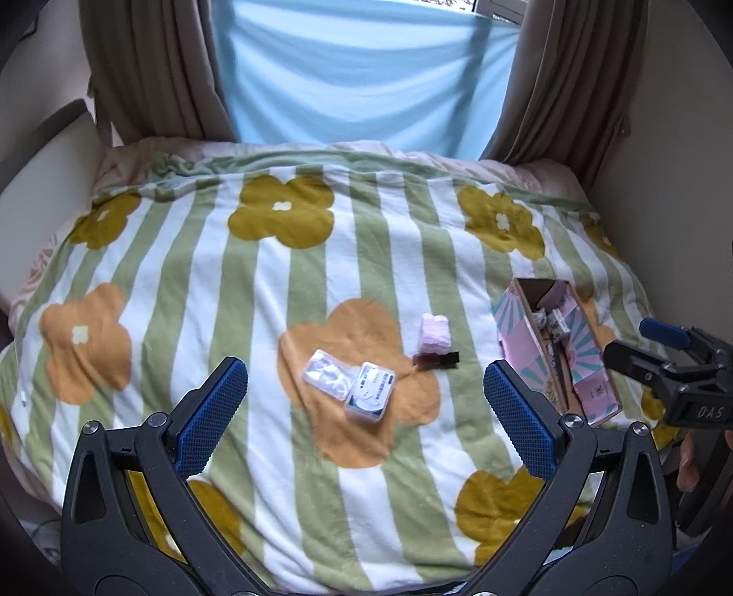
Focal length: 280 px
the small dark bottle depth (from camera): 48.1 centimeters
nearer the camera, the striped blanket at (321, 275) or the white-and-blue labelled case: the white-and-blue labelled case
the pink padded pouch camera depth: 49.0 centimeters
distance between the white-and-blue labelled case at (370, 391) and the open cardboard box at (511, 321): 30.0 centimeters
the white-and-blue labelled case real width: 6.3 centimeters
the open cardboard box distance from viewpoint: 49.3 centimeters
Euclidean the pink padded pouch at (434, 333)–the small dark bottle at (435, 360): 4.8 centimeters
